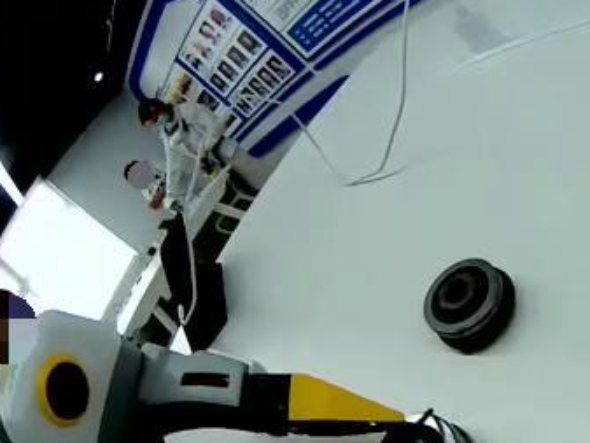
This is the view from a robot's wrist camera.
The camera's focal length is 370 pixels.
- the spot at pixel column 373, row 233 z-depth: 293 mm
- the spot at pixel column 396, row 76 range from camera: 602 mm
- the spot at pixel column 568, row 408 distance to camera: 93 mm
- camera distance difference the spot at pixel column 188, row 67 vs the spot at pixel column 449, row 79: 2927 mm
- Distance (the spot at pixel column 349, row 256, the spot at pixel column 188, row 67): 3595 mm
